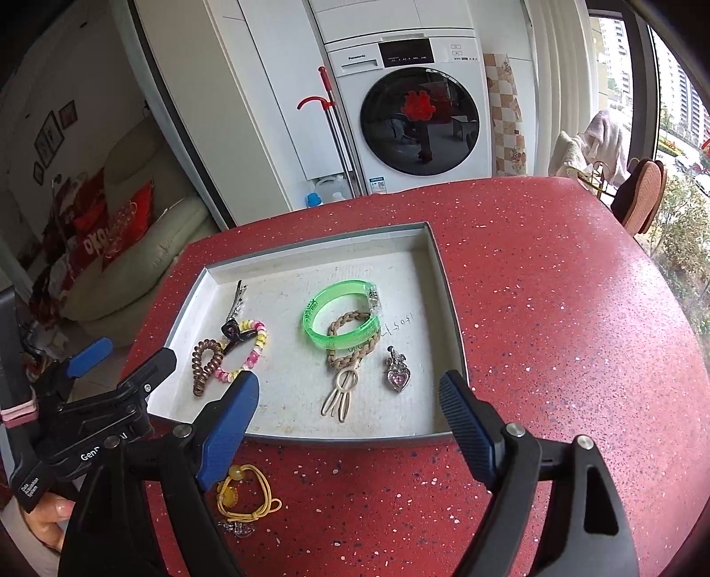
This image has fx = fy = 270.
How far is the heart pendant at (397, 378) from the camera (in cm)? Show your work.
Actual size ≈ 3.1 cm
Endpoints: (397, 392), (399, 353)
Size in pixels = √((399 − 397)² + (392 − 353)²) = 39 px
Distance from the camera = focal length × actual size ÷ size in pixels = 270 × 3.1 ÷ 39 = 21.5 cm
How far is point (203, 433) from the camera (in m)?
0.068
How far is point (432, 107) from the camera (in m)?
0.850
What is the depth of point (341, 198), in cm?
114.0
